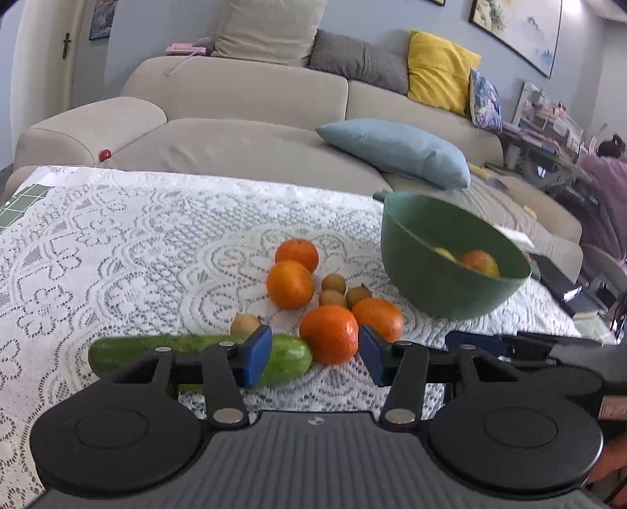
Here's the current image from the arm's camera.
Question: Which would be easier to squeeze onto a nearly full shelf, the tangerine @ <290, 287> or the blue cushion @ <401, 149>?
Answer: the tangerine

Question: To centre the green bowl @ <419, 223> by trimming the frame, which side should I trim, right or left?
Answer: left

